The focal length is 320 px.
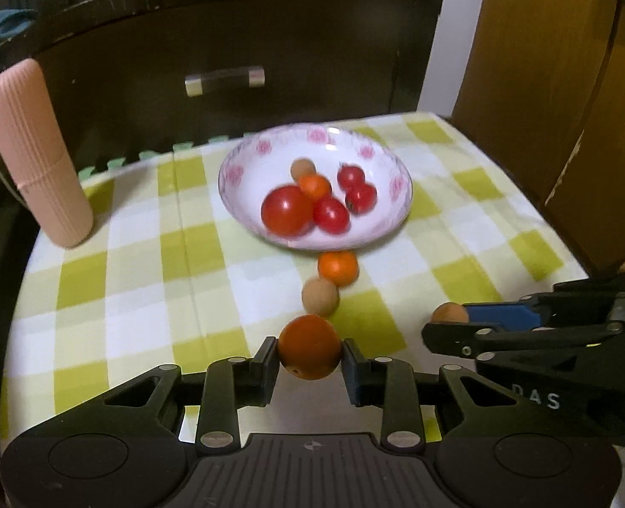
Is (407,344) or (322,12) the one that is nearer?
(407,344)

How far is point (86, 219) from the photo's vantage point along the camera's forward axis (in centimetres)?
24.9

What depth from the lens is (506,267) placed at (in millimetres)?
270

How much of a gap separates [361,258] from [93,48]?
0.357 meters

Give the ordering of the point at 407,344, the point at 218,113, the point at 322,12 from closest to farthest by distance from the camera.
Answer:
1. the point at 407,344
2. the point at 322,12
3. the point at 218,113

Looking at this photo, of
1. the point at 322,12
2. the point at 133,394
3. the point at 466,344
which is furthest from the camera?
the point at 322,12

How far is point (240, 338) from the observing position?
0.703 feet

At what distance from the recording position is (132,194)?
0.974ft

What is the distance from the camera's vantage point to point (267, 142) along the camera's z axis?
322mm

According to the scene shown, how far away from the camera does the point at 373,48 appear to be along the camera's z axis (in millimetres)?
329

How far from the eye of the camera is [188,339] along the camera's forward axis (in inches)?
8.22

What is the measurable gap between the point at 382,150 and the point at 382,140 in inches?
2.81

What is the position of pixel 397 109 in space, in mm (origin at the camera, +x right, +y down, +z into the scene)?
(120, -207, 409)

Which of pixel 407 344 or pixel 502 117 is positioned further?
pixel 502 117

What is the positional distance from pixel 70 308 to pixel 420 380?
0.874 feet

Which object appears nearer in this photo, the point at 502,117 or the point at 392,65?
the point at 392,65

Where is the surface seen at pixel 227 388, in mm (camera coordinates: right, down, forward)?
(-24, 38, 82)

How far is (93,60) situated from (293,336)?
1.146 ft

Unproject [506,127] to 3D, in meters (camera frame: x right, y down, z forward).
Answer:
(0.522, -0.350, 0.695)

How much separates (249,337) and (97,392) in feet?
0.403

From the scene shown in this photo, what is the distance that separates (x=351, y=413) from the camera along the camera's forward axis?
186 mm

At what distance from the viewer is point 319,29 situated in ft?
0.972

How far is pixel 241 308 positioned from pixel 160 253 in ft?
0.302
